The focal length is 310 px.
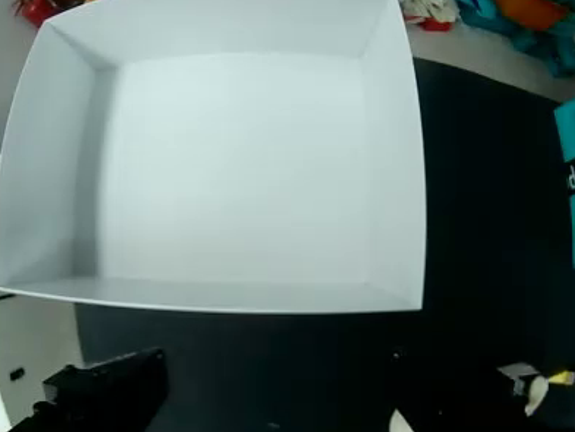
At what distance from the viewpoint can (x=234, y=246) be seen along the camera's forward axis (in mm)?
342

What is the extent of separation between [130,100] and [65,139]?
0.101 m

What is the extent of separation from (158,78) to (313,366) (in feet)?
1.359

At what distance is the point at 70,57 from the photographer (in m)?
0.290

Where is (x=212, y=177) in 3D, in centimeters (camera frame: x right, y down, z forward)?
(-8.5, -4.5, 34.8)

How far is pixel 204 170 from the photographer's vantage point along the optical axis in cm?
34.8

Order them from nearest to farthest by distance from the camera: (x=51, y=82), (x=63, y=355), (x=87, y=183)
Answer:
(x=51, y=82) → (x=87, y=183) → (x=63, y=355)

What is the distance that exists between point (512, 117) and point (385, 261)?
0.346 m

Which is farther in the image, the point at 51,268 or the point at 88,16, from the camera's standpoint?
the point at 51,268

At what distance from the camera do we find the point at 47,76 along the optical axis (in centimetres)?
25.4

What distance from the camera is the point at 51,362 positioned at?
870 mm

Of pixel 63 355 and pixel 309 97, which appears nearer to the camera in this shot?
pixel 309 97

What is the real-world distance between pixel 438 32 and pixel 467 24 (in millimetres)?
252

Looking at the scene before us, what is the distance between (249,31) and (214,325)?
349 mm

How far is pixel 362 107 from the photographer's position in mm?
362

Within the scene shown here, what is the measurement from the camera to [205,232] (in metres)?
0.343

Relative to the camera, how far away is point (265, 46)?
1.147 feet

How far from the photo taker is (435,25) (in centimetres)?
116.6

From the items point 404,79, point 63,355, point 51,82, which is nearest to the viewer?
point 404,79

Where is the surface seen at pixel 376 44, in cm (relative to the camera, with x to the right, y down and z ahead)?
(10.0, -19.3, 29.9)

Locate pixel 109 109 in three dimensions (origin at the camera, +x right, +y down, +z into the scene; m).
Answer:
(-0.237, -0.151, 0.351)

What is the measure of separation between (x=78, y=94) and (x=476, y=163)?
0.544 m
